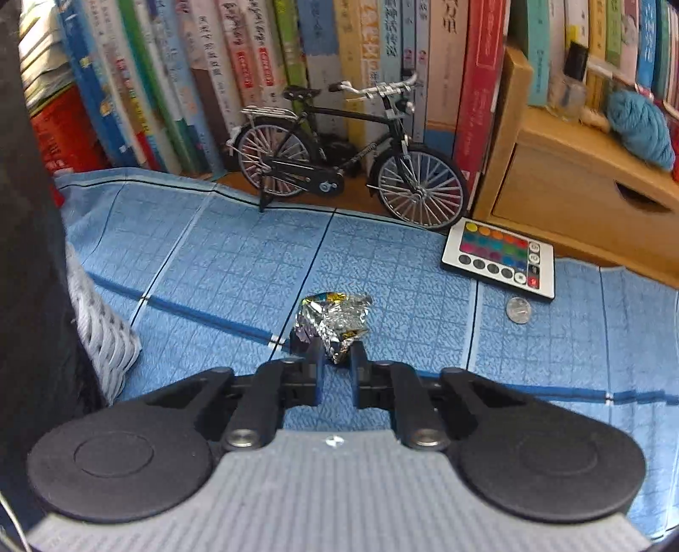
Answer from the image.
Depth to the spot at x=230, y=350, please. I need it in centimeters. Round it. About 19 cm
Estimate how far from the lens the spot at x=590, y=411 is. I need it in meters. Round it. About 0.13 m
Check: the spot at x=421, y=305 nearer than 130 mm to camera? No
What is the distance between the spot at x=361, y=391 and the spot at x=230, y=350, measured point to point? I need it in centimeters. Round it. About 12 cm
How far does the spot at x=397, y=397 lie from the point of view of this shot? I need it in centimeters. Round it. About 7 cm
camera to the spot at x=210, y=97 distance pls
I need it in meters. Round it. About 0.22 m
